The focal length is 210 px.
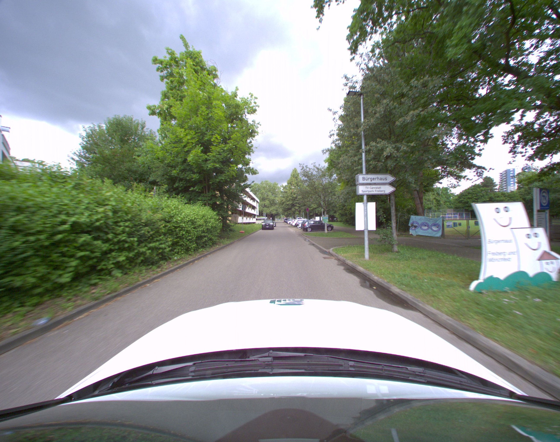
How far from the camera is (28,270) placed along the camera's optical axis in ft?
10.7

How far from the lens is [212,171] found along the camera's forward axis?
40.3ft

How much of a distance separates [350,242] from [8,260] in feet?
47.3

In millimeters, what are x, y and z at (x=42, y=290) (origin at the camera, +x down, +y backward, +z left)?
(1136, -3424, 3946)

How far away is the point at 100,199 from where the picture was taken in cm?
513

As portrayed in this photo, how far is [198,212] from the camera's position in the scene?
10704 millimetres

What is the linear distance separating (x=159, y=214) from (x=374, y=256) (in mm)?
7903

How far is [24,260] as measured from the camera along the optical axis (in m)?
3.12

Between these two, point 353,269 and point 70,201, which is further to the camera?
point 353,269

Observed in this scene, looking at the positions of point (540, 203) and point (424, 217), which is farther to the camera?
point (424, 217)

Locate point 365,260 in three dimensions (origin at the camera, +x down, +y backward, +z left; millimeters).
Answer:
(1395, -7237, -2809)

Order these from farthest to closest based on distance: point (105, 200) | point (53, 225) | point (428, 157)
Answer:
point (428, 157), point (105, 200), point (53, 225)

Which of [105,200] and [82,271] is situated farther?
[105,200]

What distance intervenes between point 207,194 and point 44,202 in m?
10.4

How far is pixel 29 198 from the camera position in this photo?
3492 millimetres

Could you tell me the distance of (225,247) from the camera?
12.4 m

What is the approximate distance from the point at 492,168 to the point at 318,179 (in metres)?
14.1

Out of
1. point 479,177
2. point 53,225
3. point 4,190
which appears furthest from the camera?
point 479,177

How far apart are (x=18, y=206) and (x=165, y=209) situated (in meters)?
4.56

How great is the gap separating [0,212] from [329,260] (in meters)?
8.05

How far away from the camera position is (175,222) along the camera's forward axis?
7.71 m

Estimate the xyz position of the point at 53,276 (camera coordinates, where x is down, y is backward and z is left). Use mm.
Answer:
(971, -3624, 3992)

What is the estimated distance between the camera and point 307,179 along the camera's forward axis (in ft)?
66.8
